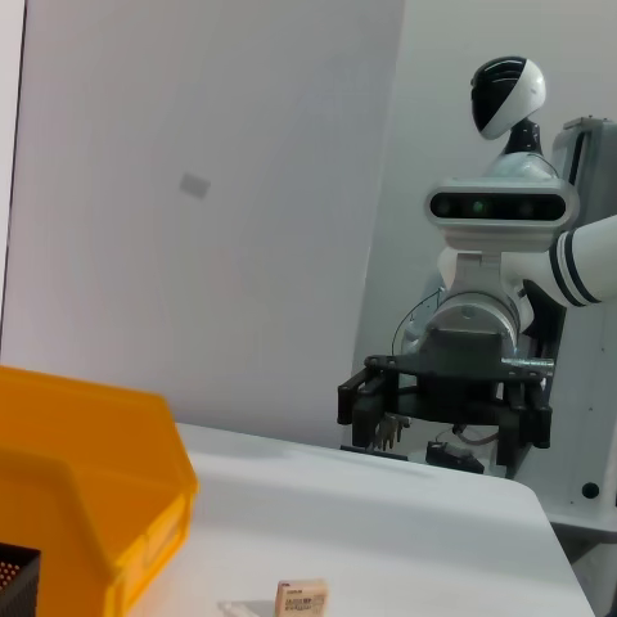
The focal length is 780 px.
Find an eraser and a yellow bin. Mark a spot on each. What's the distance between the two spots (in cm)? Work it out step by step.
Eraser: pixel (304, 598), depth ≈ 51.1 cm
Yellow bin: pixel (70, 469), depth ≈ 41.5 cm
Gap across the image ≈ 16.0 cm
Depth gap = 51.1 - 41.5 = 9.6 cm
Straight-line distance = √(gap across the image² + depth gap²) = √(16.0² + 9.6²) = 18.7 cm
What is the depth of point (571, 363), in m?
2.02
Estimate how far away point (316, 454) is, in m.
0.82
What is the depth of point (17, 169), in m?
0.86
